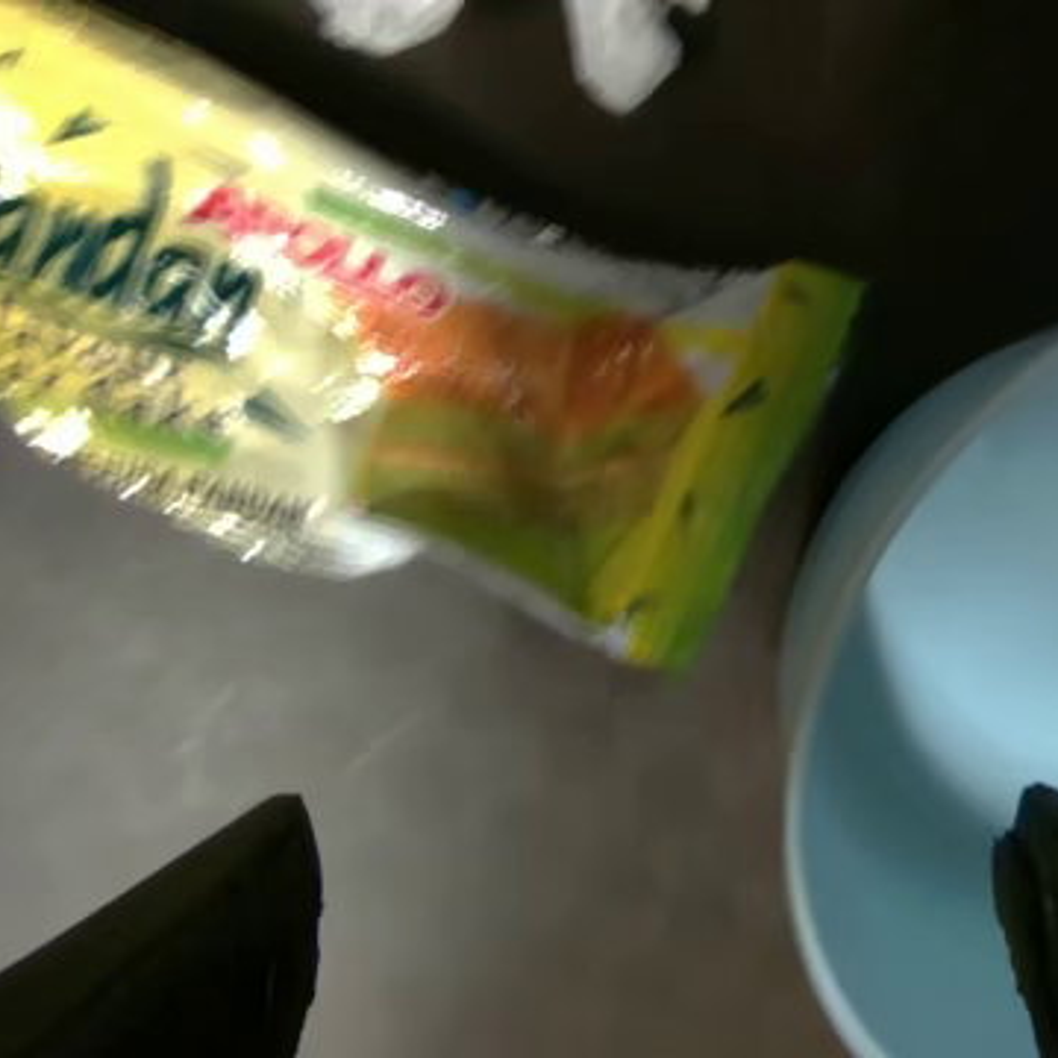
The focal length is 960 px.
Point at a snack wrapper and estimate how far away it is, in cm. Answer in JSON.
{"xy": [342, 368], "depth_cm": 12.5}
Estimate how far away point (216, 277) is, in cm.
11.9
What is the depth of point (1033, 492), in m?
0.153
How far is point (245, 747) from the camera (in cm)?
14.6
